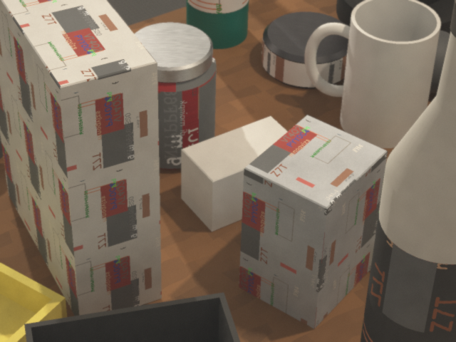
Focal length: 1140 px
Prompt: How far do you reckon the box @ (310,219) is from the can @ (291,50)? Give it in inches. Format: JSON
Response: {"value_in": 12.1}

Prompt: From the camera's point of view, is the box @ (310,219) or the can @ (291,50) farther away? Format: JSON
Response: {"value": "can"}

Prompt: Which is the far one, the spot at pixel (224,105) or the spot at pixel (224,156)? Format: JSON
Response: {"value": "spot at pixel (224,105)"}

